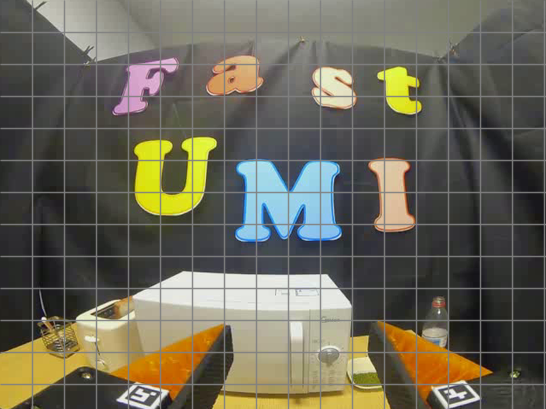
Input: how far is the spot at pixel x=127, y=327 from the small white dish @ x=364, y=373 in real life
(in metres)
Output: 0.519
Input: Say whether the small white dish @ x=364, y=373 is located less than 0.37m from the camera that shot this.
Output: nope
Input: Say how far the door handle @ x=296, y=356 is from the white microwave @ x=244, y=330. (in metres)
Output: 0.105
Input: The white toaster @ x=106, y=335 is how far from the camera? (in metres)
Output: 0.431
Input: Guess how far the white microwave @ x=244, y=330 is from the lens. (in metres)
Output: 0.415
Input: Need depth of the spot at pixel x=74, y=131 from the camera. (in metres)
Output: 0.934
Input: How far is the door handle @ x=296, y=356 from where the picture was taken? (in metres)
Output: 0.410
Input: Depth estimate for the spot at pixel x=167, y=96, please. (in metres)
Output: 0.994
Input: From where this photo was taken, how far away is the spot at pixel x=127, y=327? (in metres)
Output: 0.487
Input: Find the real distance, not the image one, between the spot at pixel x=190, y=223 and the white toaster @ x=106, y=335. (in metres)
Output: 0.521
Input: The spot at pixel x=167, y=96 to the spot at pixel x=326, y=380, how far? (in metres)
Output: 1.167
